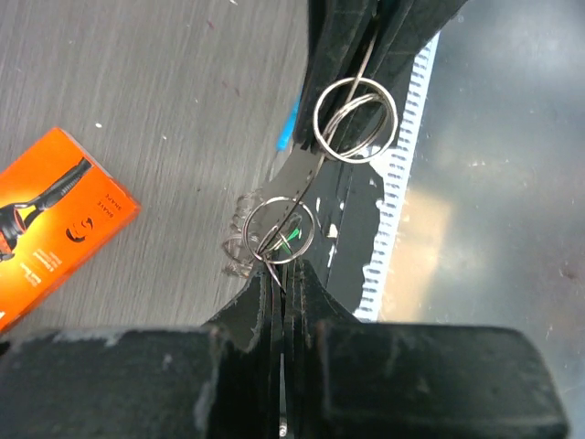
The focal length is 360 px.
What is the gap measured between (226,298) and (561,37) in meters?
0.515

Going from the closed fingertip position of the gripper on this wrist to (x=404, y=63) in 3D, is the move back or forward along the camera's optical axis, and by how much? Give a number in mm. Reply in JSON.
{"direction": "back", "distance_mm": 55}

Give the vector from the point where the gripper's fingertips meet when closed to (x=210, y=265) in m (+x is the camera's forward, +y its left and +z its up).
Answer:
(0.219, 0.081, -0.027)

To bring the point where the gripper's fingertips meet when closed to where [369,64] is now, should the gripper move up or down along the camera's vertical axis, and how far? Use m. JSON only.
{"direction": "up", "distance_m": 0.060}

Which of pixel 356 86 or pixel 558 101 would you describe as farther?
pixel 558 101

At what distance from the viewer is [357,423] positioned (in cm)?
3.1

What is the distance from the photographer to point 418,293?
41.4 centimetres

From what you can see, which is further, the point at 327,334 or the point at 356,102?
the point at 356,102

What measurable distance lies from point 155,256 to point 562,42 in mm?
547

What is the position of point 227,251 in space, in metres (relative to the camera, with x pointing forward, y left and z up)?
(0.371, 0.068, -0.031)

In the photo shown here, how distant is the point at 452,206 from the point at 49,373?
0.442 meters

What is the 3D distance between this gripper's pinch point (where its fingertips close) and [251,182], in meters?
0.236

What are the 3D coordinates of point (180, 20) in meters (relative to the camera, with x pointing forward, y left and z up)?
(0.356, 0.113, 0.201)

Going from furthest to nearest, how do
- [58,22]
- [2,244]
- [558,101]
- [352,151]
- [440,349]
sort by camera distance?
[558,101] > [58,22] > [2,244] > [352,151] > [440,349]

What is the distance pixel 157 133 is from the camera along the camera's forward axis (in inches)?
13.96

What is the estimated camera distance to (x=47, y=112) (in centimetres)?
33.4

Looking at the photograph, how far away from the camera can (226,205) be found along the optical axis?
1.212 feet

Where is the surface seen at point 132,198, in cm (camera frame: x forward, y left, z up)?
(34.2, 15.3, 2.2)

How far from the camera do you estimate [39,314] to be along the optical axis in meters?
0.337

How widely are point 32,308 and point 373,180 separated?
0.362 meters

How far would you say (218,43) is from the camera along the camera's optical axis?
14.33 inches

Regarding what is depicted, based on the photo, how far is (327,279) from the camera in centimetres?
39.1

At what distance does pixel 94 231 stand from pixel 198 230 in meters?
0.094

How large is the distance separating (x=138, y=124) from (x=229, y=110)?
9.1 centimetres

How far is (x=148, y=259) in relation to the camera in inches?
13.99

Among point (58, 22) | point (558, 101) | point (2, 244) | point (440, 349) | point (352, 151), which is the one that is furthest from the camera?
point (558, 101)
